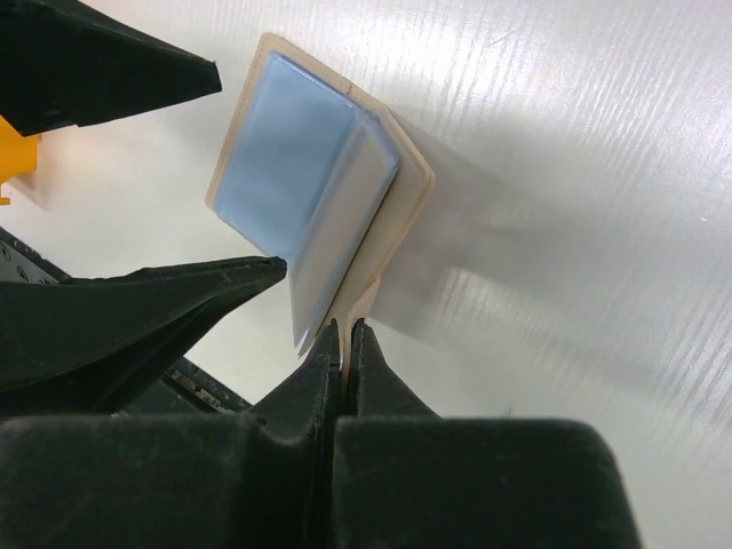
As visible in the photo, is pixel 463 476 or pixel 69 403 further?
pixel 69 403

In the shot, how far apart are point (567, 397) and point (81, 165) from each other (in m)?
0.363

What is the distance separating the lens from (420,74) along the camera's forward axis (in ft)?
0.636

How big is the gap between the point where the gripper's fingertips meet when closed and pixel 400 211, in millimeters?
45

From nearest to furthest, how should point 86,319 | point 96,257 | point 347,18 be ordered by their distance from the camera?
point 86,319, point 347,18, point 96,257

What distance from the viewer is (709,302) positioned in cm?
15.8

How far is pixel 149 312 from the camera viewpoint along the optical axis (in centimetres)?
11.4

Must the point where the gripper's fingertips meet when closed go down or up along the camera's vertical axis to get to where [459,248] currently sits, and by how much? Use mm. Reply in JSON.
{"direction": "up", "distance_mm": 32}

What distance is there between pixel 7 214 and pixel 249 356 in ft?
1.020

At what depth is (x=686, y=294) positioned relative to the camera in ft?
0.528

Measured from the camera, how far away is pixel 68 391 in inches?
4.76

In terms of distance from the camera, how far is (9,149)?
1.128 ft

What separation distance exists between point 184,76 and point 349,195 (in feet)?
0.262

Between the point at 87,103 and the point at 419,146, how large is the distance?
0.435ft

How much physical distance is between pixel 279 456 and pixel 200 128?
0.865 ft

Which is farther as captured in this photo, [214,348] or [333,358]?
[214,348]

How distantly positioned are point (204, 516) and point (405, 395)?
2.44 inches

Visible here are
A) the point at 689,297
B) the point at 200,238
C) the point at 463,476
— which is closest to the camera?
the point at 463,476

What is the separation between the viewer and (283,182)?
23.8 cm

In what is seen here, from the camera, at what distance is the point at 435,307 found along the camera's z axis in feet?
0.697

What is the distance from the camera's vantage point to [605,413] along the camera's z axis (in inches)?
7.21

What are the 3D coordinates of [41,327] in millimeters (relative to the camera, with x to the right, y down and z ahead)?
(-64, 10, 86)

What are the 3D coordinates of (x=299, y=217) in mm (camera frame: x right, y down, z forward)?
(-37, -31, 236)

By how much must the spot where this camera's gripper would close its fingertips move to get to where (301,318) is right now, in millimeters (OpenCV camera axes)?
(-22, -2, 40)

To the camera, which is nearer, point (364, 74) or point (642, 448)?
point (642, 448)

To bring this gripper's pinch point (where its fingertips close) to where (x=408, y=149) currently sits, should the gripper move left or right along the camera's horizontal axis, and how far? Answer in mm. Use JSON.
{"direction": "right", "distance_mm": 20}

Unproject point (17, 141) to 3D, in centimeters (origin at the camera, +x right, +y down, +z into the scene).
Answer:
(-27.4, -10.6, 34.6)
